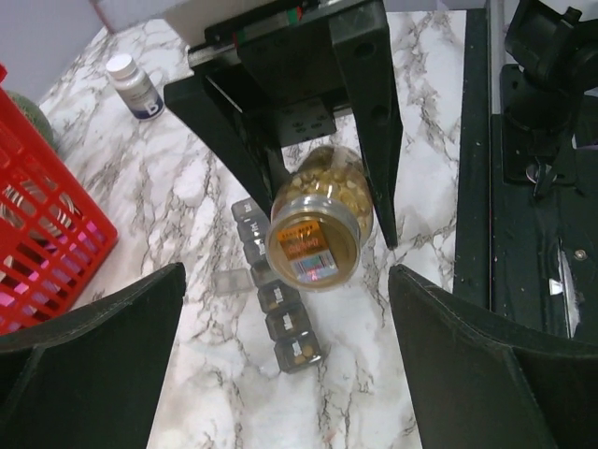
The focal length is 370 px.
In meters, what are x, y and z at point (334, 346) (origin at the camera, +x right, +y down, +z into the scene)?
(0.031, 0.111, 0.346)

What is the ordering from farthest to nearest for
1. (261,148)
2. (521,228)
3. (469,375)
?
(521,228), (261,148), (469,375)

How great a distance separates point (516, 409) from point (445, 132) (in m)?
0.45

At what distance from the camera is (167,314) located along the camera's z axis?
0.426 ft

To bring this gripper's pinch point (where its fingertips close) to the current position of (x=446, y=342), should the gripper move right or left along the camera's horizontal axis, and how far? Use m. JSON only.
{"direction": "right", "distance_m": 0.043}

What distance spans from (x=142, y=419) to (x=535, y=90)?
1.501 feet

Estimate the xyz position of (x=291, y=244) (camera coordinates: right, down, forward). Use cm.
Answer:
(-0.4, 0.6, 15.0)

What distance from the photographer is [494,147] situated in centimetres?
43.2

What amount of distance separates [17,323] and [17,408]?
373 millimetres

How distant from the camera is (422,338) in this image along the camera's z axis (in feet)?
0.36

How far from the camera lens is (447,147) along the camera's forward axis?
17.54 inches

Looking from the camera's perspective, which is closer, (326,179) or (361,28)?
(361,28)

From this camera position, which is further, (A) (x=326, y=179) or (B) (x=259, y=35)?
(A) (x=326, y=179)

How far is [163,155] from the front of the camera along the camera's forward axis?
521mm

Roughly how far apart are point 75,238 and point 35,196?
0.205 ft

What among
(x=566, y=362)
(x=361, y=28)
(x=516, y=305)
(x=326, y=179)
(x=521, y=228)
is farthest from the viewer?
(x=521, y=228)

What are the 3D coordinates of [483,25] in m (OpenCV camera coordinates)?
(0.280, -0.312, 0.556)

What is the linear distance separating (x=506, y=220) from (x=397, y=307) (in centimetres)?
30.5

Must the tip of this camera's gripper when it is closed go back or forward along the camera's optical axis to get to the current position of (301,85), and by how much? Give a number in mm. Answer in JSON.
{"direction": "forward", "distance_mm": 29}

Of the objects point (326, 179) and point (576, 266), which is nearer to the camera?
point (326, 179)

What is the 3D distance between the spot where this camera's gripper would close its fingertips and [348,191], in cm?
5.2

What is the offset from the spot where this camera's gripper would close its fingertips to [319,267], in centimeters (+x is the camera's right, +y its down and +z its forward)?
(1.4, -0.3, 0.3)

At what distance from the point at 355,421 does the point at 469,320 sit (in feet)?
0.86

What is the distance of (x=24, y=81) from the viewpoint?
24.75 inches

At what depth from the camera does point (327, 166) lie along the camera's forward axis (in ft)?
0.62

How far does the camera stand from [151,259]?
431mm

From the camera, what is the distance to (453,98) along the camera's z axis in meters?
0.49
